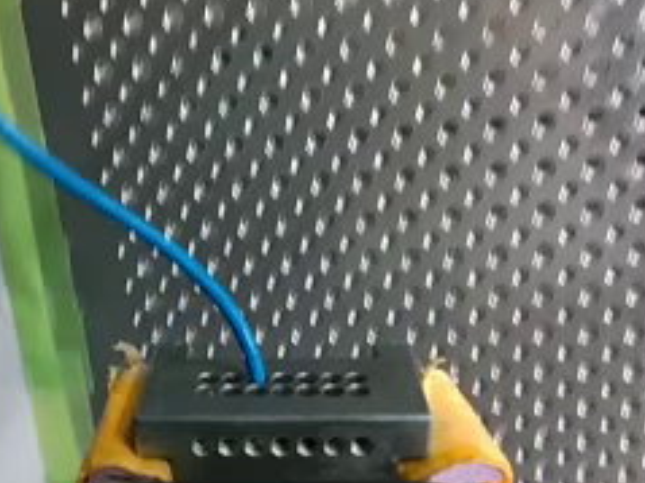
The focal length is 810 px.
Checking: how far is the spot at pixel 568,157 from the black connector at 282,414? Reply in plain English.
The segment joining the spot at pixel 568,157 and the black connector at 282,414 has a length of 28.6 cm.
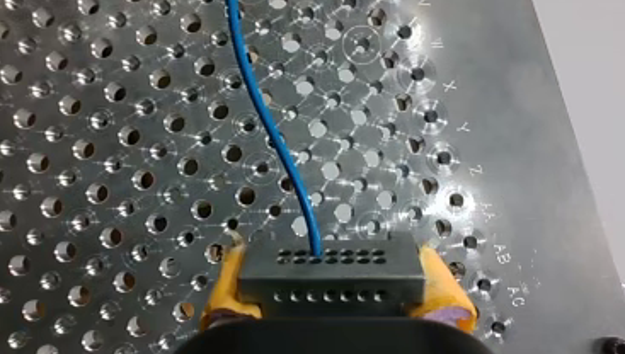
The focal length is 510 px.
Checking: how far is the spot at pixel 458,145 from the perforated bench at 87,147? Reply in plain English.
The segment joining the spot at pixel 458,145 and the perforated bench at 87,147 has a length of 16.5 cm.
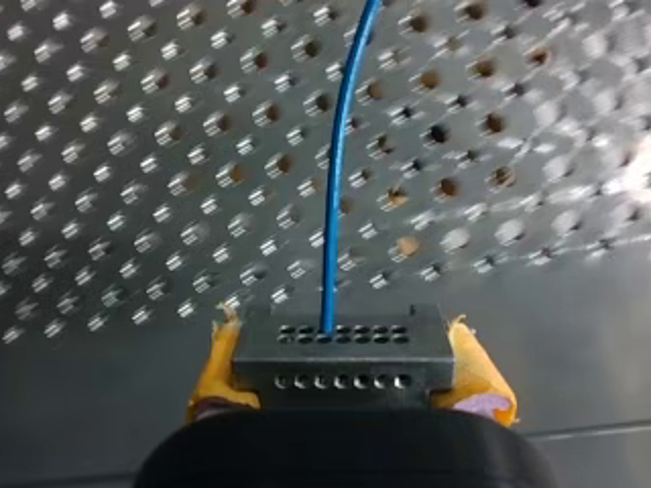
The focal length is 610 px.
Checking: how far is the spot at pixel 194,224 from the grey connector block at 346,356? Reply in plain English.
The segment joining the spot at pixel 194,224 and the grey connector block at 346,356 has a length of 15.0 cm.
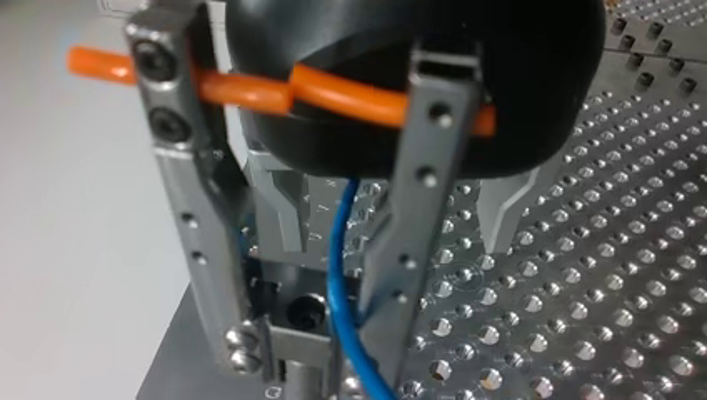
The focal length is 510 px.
Checking: how far is the spot at pixel 60,254 from the orange tube at 350,94? Reply in plain English.
The segment joining the spot at pixel 60,254 and the orange tube at 350,94 has a length of 23.7 cm.
